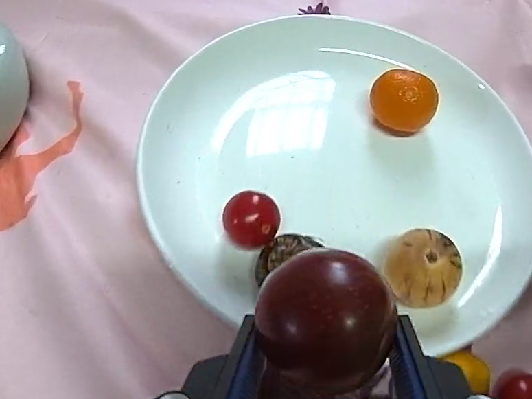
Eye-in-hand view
Which of the striped tan fruit at pixel (x=425, y=266) or the dark red plum could the wrist camera touch with a shorter straight move?
Answer: The dark red plum
Would a gripper moving from the dark red plum to the striped tan fruit at pixel (x=425, y=266) need to go rightward in the frame?
Answer: Yes
Tapping the striped tan fruit at pixel (x=425, y=266) on its right edge sends it which way, toward the centre or away from the centre of the image?
Answer: Toward the centre
Moving straight at a fixed speed, which of the red cherry tomato at pixel (x=251, y=218) or the dark red plum would take the camera fewer seconds to touch?
Answer: The dark red plum
If you convert top-origin pixel y to y-up coordinates using y' = height - y, which has the larger y', the red cherry tomato at pixel (x=251, y=218) or the dark red plum?
Answer: The red cherry tomato
